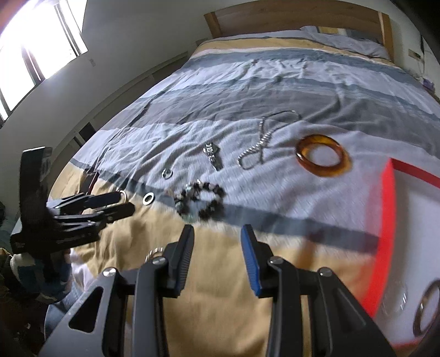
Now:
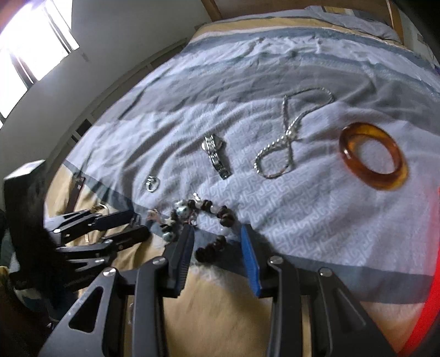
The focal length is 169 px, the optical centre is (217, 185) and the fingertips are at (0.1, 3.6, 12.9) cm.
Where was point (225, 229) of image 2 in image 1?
[217, 197]
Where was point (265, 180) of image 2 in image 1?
[243, 170]
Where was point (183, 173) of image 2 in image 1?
[190, 167]
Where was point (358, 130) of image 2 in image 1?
[312, 139]
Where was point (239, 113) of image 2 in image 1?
[230, 129]
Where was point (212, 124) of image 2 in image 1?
[211, 135]
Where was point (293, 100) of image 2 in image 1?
[268, 120]
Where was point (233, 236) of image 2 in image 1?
[222, 200]
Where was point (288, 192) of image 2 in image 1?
[257, 176]
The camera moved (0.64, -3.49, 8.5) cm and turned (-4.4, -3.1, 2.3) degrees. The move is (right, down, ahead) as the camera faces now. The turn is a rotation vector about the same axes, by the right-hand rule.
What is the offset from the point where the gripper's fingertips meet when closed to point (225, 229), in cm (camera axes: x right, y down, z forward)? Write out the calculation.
In image 1: (217, 197)
Lens distortion: small
Corrected for the turn = (217, 197) rotated by (4.4, 3.1, -2.3) degrees = (226, 184)
Parallax in y = 184 − 229 = -45 px
Pixels from centre = 184 − 185 = -1 px
Depth = (focal length × move down − pixels from centre × move ahead) ÷ parallax = (169 × (-3.49) − (-1) × 8.5) ÷ (-45) = (-589.81 − (-8.5)) ÷ (-45) = -581.31 ÷ (-45) = 12.9 cm
Right of the camera = (x − centre x) × depth ÷ focal length = (225 − 217) × 12.9 ÷ 169 = 0.6 cm
Down from the camera = (y − centre y) × depth ÷ focal length = (229 − 185) × 12.9 ÷ 169 = 3.4 cm
From the fingertips = (right, down, depth) − fingertips = (0.6, 3.4, 12.9) − (0.1, 3.6, 12.9) = (0.5, -0.2, 0.0) cm
If I closed now, would that point be between the fingertips? yes
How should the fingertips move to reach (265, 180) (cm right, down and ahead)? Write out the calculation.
In image 1: (243, 170)
Lens distortion: small
Corrected for the turn = (243, 170) rotated by (4.4, 3.1, -2.3) degrees = (252, 155)
Parallax in y = 155 − 180 = -25 px
Pixels from centre = 155 − 185 = -30 px
Depth = (focal length × move down − pixels from centre × move ahead) ÷ parallax = (169 × (-3.49) − (-30) × 8.5) ÷ (-25) = (-589.81 − (-255)) ÷ (-25) = -334.81 ÷ (-25) = 13.4 cm
Right of the camera = (x − centre x) × depth ÷ focal length = (265 − 217) × 13.4 ÷ 169 = 3.8 cm
Down from the camera = (y − centre y) × depth ÷ focal length = (180 − 185) × 13.4 ÷ 169 = -0.4 cm
From the fingertips = (right, down, depth) − fingertips = (3.8, -0.4, 13.4) − (0.1, 3.6, 12.9) = (3.7, -4.0, 0.5) cm
If I closed now, would that point be between the fingertips? no
